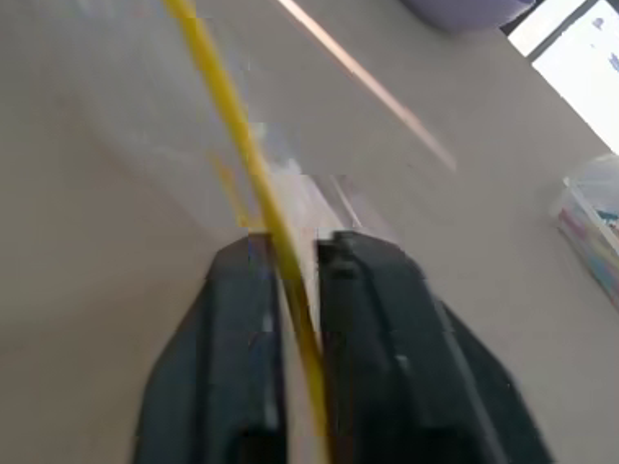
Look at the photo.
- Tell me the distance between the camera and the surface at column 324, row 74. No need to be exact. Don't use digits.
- three hundred sixty-nine millimetres
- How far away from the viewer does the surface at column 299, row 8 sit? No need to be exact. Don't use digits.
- four hundred one millimetres
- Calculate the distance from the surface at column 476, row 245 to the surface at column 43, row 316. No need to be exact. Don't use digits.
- two hundred forty-five millimetres
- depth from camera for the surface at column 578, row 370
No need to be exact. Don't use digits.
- three hundred forty-six millimetres
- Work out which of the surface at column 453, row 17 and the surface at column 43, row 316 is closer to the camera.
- the surface at column 43, row 316
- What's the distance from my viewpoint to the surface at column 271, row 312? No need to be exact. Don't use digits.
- seventy-four millimetres
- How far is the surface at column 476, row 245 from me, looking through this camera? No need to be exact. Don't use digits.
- three hundred fifty-nine millimetres
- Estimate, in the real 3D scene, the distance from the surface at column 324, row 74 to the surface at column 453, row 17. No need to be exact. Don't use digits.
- one hundred seventy-one millimetres
